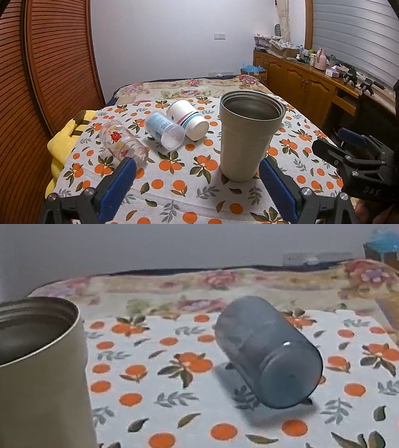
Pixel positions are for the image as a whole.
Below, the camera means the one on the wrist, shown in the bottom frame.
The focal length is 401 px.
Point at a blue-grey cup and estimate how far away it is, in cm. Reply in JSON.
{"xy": [268, 354], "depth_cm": 29.4}
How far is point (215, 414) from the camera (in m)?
0.324
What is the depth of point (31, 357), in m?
0.161
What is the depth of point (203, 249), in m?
2.229
